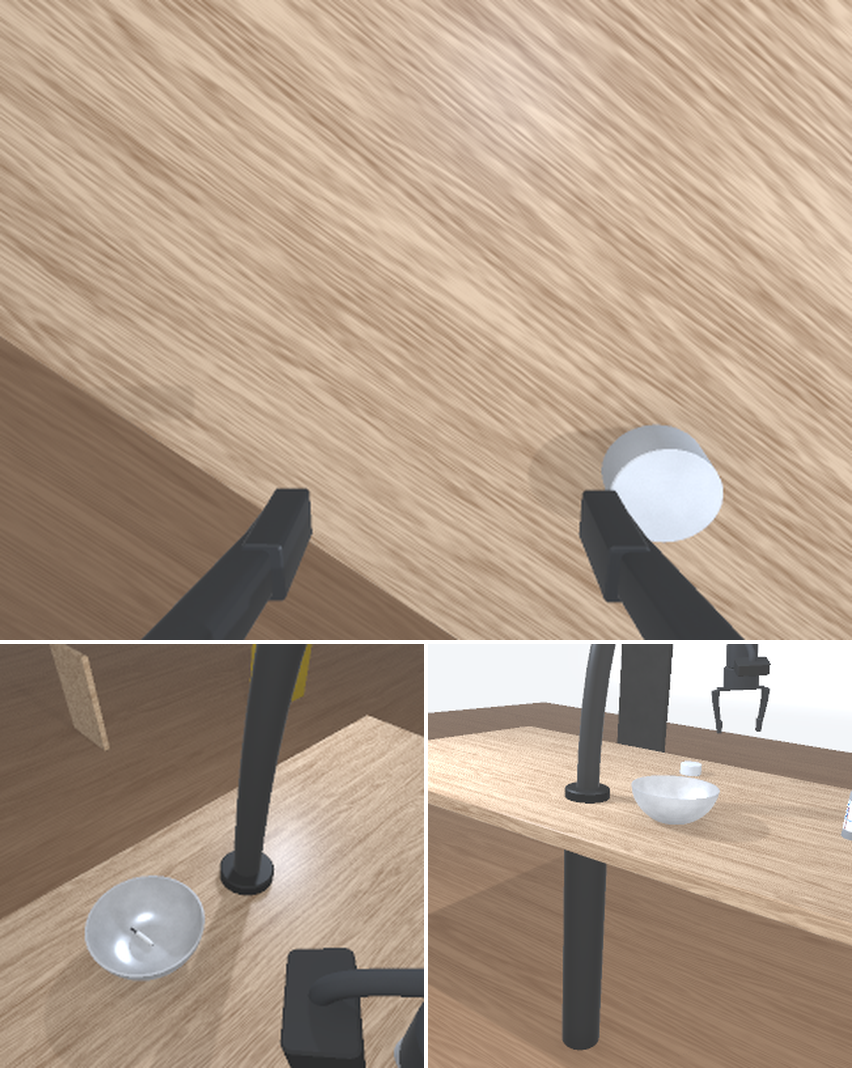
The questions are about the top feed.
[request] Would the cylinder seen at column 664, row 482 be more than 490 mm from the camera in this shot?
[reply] No
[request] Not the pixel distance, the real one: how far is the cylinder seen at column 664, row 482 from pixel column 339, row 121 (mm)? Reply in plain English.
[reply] distance from the cylinder seen at column 664, row 482 to pixel column 339, row 121 is roughly 220 mm
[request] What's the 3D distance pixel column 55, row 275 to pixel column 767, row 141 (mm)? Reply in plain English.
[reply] In the real scene, pixel column 55, row 275 and pixel column 767, row 141 are separated by 340 mm, point to point.
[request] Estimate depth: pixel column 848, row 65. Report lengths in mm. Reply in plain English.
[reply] Seen from the camera, pixel column 848, row 65 lies at a depth of 207 mm.
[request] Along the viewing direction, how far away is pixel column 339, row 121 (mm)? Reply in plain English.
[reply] Pixel column 339, row 121 sits 243 mm from the camera.
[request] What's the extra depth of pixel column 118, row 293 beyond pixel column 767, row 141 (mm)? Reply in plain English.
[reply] From the camera, pixel column 118, row 293 is more distant than pixel column 767, row 141 by 65 mm.
